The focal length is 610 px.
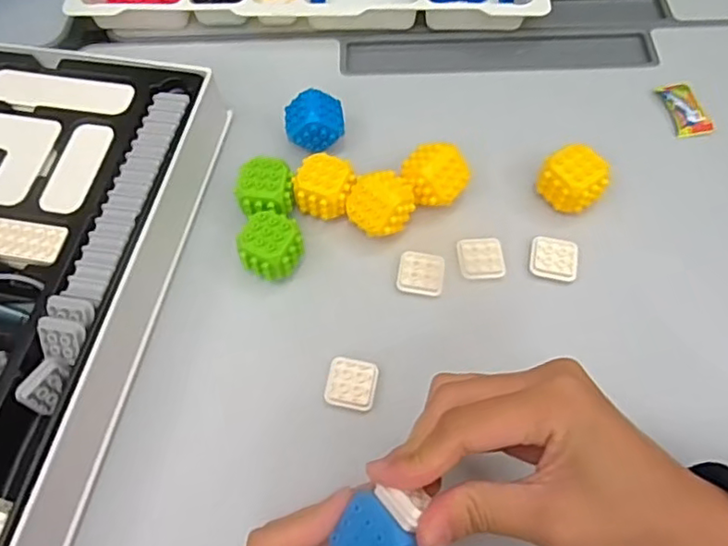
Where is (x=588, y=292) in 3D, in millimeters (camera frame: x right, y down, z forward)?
(137, 11, 384)

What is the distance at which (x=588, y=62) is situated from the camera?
48.6 cm

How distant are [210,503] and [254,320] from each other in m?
0.106

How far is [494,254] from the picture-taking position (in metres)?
0.389

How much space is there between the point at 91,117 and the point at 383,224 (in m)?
0.207

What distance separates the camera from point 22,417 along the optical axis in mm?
314

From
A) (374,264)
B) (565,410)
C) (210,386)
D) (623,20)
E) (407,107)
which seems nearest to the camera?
(565,410)

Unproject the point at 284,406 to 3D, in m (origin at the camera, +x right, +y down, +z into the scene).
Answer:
(-0.047, 0.077, 0.356)

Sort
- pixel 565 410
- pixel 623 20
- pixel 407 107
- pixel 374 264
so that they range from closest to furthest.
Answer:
1. pixel 565 410
2. pixel 374 264
3. pixel 407 107
4. pixel 623 20

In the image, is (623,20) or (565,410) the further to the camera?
(623,20)

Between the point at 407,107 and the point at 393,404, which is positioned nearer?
the point at 393,404

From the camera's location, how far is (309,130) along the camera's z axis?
0.406m

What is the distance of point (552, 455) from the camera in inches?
9.71

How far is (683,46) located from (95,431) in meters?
0.492

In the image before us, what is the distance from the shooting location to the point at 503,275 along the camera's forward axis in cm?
38.7

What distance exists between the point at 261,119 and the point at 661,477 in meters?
0.337

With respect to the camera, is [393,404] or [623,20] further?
[623,20]

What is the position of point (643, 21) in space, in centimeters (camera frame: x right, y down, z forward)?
(22.5, -20.5, 49.4)

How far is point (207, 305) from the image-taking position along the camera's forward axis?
37.8cm

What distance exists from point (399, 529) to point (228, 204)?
239 mm

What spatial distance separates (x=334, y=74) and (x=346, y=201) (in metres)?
0.135

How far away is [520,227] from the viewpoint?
0.402 metres

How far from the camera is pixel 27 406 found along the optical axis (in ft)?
1.025
